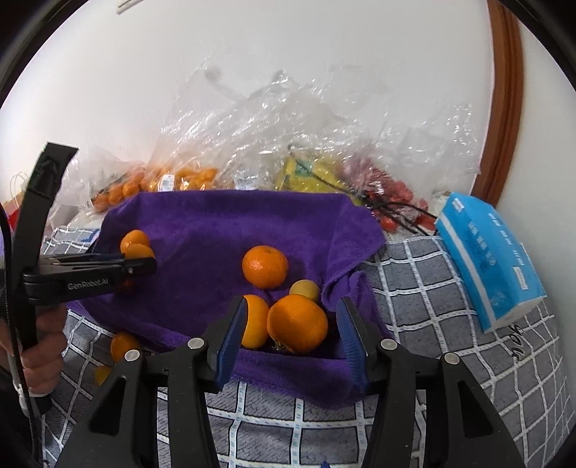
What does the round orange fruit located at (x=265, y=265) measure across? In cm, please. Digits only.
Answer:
4.1
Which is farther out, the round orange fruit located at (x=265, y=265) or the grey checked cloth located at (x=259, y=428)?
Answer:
round orange fruit
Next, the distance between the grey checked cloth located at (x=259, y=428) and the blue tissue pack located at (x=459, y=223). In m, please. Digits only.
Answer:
0.272
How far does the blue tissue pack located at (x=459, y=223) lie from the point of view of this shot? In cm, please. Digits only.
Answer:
19.8
